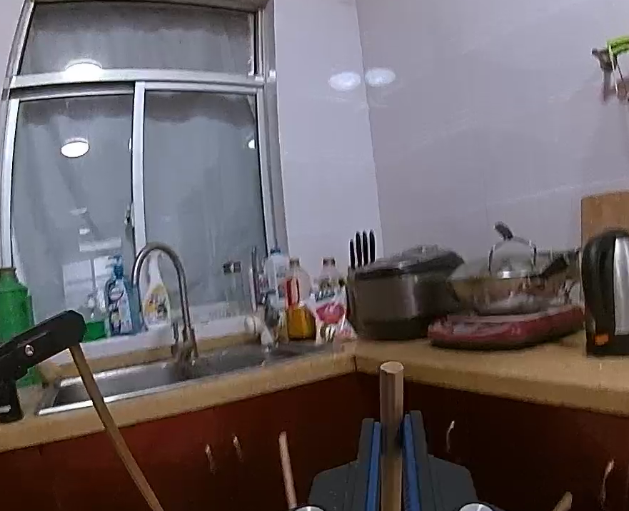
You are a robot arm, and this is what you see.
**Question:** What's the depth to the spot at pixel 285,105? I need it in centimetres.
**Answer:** 174.0 centimetres

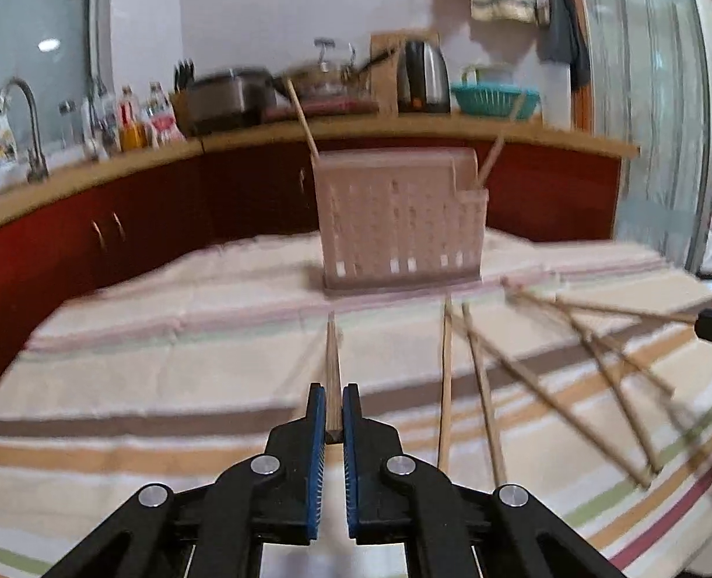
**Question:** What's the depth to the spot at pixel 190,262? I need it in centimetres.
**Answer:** 55.3 centimetres

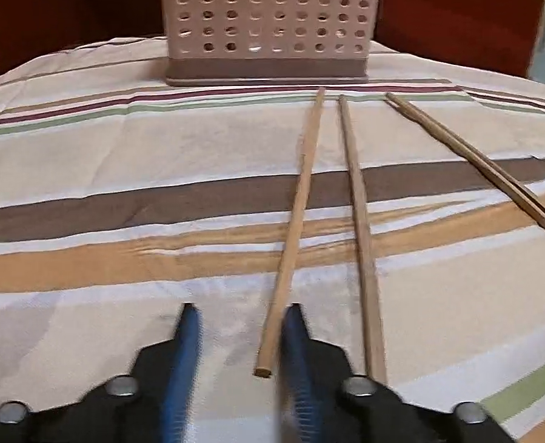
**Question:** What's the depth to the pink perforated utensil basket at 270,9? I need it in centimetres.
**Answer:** 26.3 centimetres

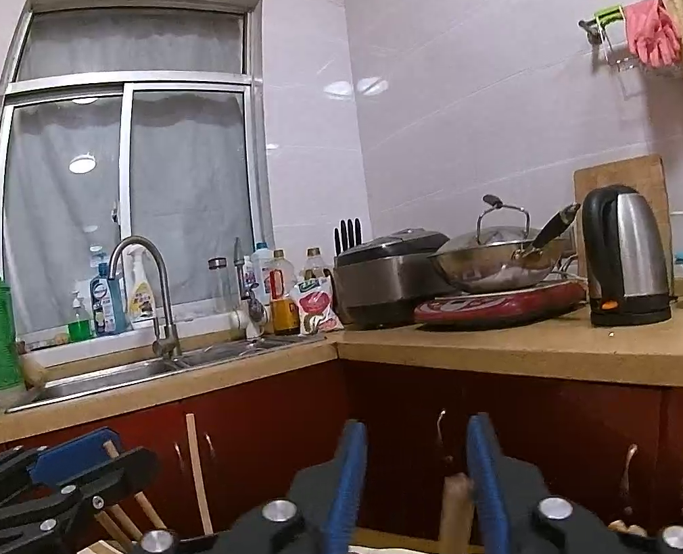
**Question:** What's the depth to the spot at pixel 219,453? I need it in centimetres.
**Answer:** 78.0 centimetres

